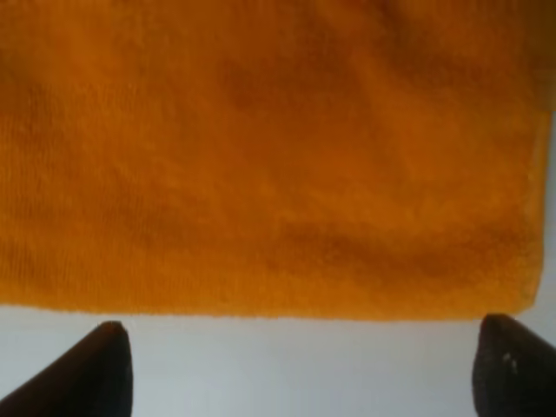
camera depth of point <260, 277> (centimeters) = 17.6
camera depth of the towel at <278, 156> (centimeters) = 17.1
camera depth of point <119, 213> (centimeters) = 17.6
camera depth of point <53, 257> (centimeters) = 17.5
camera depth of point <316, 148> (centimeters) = 17.0
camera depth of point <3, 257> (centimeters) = 17.4
